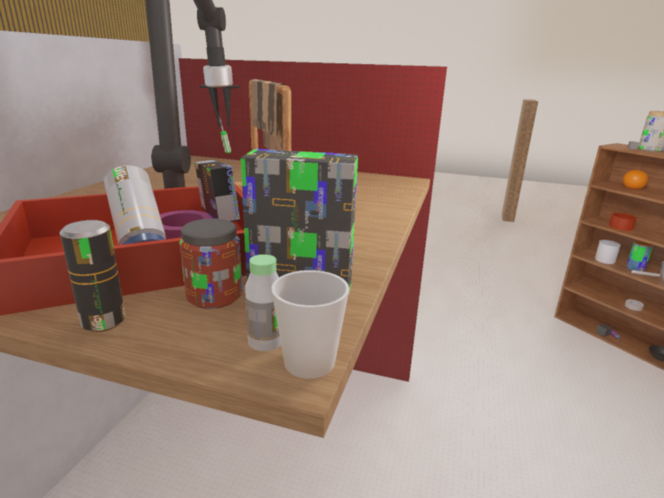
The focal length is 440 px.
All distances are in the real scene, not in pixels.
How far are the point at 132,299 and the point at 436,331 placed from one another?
1573 millimetres

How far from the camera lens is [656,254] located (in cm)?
184.5

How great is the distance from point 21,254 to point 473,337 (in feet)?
5.600

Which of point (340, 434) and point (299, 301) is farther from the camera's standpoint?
point (340, 434)

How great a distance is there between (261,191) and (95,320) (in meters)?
0.264

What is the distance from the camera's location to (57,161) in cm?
108.5

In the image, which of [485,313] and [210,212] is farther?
[485,313]

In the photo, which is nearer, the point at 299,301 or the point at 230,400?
the point at 230,400

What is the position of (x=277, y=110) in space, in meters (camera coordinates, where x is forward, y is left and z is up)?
(1.008, 0.124, 0.316)

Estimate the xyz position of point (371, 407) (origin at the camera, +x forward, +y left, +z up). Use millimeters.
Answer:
(1535, -137, -550)

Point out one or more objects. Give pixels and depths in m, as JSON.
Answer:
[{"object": "cup", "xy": [310, 324], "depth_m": 0.449}, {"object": "bottle", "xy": [261, 304], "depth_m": 0.507}, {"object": "jar", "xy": [133, 206], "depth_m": 0.660}]

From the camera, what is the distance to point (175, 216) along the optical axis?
836mm

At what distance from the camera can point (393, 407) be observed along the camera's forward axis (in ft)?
5.035

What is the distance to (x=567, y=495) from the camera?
4.068 feet

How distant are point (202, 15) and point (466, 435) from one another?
1.473 meters

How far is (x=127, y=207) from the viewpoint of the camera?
2.161 ft

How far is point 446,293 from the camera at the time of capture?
2.319m

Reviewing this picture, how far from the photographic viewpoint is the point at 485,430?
4.765 ft
